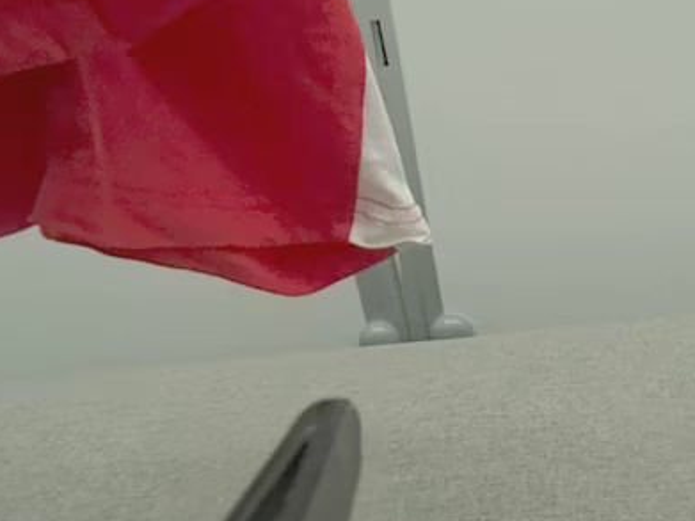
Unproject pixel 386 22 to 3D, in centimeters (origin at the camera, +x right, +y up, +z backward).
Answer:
(3.3, 18.4, -70.9)

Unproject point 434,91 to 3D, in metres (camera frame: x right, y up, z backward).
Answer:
(0.073, 0.136, -0.726)

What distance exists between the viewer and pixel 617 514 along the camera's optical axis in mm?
320

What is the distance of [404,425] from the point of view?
0.413 m

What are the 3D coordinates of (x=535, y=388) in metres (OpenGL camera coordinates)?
(0.092, -0.063, -0.419)

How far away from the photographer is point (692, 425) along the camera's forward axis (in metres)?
0.363

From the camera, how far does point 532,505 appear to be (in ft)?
1.099

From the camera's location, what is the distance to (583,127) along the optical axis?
708mm

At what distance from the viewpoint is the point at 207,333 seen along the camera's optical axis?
34.05 inches

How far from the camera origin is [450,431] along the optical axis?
1.307 ft

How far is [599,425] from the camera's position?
0.378 metres

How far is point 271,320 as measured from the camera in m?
0.840
